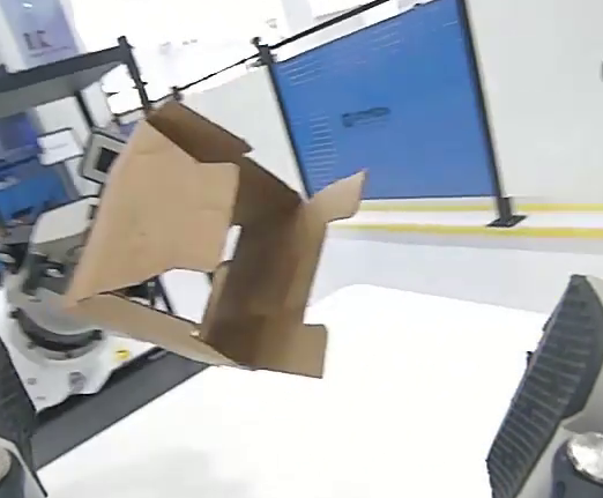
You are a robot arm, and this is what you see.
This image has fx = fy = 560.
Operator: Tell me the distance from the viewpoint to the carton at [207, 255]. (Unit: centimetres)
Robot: Around 19.9 cm.
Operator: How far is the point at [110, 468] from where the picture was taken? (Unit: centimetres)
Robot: The depth is 60.9 cm.
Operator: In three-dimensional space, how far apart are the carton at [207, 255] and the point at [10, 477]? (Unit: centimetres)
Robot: Somewhere around 12.5 cm.
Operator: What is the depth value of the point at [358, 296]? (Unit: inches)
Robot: It's about 32.0 in away.
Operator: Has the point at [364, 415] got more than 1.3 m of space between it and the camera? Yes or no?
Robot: no
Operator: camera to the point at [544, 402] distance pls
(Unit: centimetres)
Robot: Around 9.1 cm.
